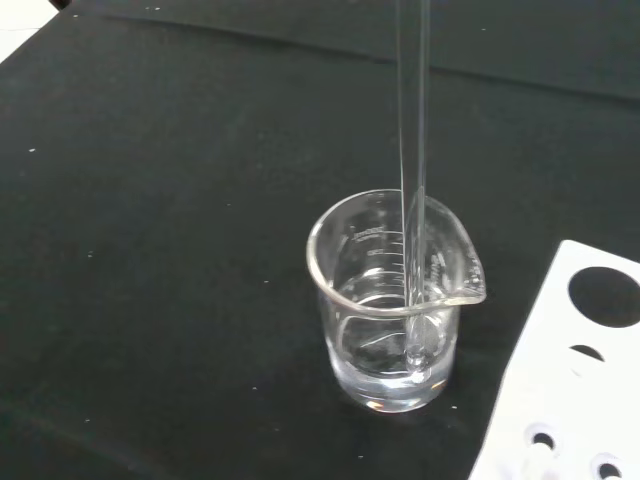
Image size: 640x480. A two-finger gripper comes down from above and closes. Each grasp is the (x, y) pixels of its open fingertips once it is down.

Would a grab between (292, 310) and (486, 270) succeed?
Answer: Yes

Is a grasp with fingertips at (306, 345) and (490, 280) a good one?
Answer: Yes

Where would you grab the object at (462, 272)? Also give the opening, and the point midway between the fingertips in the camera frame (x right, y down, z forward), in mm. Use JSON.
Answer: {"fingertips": [[294, 289], [497, 288]], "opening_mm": 90, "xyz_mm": [32, 22, 274]}

